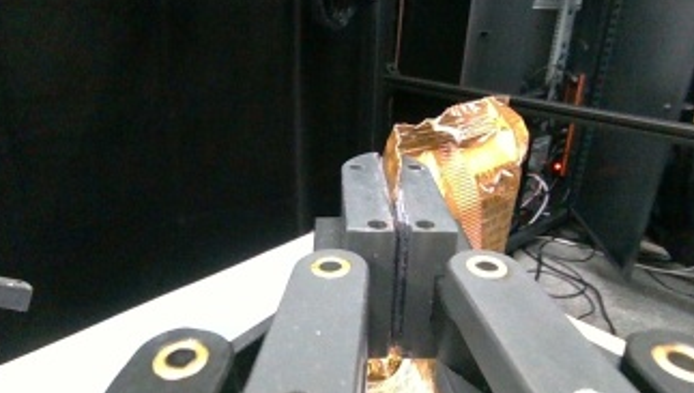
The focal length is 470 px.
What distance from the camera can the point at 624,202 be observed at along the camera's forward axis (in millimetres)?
1625

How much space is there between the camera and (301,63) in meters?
1.41

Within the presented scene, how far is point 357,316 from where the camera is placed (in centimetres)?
6.2

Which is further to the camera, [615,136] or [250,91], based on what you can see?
[615,136]

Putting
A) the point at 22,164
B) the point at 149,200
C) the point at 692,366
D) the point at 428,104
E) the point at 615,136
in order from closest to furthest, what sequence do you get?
the point at 692,366, the point at 22,164, the point at 149,200, the point at 428,104, the point at 615,136

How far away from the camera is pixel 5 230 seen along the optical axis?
1.02 metres

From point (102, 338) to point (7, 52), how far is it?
75.8cm

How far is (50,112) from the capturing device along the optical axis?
1.01 m

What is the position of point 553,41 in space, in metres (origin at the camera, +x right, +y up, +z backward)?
(0.824, 0.619, -1.842)

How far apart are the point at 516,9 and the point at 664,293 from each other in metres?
1.15

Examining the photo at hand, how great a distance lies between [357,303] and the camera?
0.06 metres

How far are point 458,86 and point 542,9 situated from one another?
70.9cm

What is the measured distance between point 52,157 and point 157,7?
1.401ft

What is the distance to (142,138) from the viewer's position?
1.16 meters

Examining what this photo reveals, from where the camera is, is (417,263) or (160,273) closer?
(417,263)

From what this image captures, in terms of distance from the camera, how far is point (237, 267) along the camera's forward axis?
2.076 feet

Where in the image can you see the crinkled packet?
(467, 166)

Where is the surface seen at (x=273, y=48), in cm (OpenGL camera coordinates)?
(-21.1, 43.0, -133.2)
